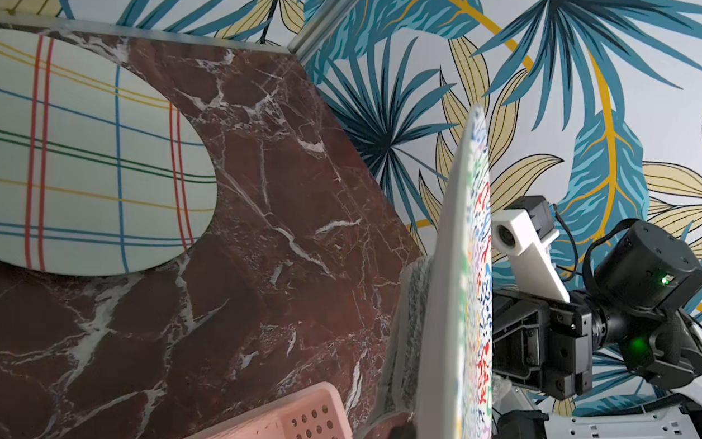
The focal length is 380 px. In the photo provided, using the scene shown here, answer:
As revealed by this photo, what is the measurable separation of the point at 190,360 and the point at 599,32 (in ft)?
2.403

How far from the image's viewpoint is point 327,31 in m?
0.824

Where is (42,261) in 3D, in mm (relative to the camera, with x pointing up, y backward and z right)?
(-33, -361, -247)

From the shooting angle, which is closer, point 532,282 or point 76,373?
point 532,282

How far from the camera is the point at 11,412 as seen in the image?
12.32 inches

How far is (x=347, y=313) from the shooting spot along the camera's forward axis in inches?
22.61

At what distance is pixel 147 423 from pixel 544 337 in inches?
13.51

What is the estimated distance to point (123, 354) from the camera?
0.372 metres

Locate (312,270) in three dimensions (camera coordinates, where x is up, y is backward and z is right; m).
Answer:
(-0.071, -0.568, -0.051)

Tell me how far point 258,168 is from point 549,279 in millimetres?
441

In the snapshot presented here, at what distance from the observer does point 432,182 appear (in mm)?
807

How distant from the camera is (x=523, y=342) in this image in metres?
0.281

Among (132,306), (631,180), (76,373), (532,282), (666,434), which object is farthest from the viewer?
(631,180)

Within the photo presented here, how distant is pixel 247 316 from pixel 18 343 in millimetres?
186

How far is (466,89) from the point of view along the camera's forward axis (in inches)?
28.12

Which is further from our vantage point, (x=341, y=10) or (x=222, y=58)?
(x=341, y=10)

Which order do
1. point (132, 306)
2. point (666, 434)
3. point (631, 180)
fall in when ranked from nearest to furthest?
point (132, 306), point (666, 434), point (631, 180)

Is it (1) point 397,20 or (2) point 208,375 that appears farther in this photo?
(1) point 397,20

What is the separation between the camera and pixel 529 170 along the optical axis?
0.692 meters

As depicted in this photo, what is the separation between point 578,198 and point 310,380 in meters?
0.562

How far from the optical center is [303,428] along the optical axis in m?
0.404

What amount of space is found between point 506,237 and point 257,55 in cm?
59.7

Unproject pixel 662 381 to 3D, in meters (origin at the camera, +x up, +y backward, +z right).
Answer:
(-0.142, -0.301, 0.290)
